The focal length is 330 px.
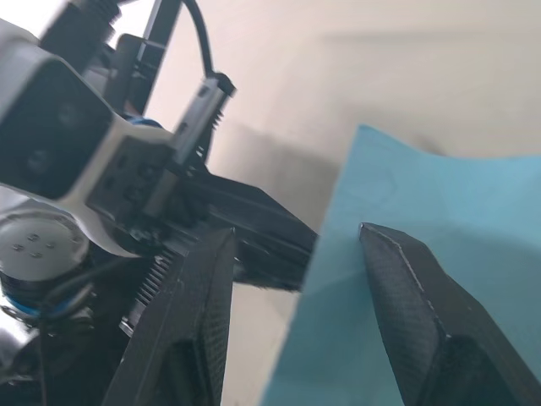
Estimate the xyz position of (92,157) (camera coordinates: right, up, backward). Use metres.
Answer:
(-0.066, 0.016, -0.122)

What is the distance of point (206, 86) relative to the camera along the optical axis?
0.146 meters

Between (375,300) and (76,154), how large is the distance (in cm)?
10.9

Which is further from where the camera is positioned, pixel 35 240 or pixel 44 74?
pixel 35 240

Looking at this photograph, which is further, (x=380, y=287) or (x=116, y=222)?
(x=116, y=222)

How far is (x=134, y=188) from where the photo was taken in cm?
13.0

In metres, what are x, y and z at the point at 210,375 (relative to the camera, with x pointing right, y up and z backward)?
(-0.011, -0.034, -0.063)

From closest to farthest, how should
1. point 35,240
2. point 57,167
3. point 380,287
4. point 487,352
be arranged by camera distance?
point 487,352
point 380,287
point 57,167
point 35,240

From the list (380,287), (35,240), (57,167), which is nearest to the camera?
(380,287)

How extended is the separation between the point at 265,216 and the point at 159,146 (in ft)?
0.182

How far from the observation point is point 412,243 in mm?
74

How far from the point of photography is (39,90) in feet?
0.315

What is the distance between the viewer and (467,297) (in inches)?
2.49

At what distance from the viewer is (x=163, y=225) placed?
0.438 feet

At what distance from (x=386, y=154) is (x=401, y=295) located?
6.3cm

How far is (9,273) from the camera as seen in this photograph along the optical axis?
222 mm

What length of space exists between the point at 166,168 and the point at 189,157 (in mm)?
10

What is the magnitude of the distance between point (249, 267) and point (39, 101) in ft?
0.269

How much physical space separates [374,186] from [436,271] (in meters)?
0.042

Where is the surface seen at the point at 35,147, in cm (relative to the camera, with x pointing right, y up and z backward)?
(-7.4, 1.7, -10.2)

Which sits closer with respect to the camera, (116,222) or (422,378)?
(422,378)

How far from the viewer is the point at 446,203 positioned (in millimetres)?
105

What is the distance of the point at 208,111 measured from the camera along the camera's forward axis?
14.2 cm
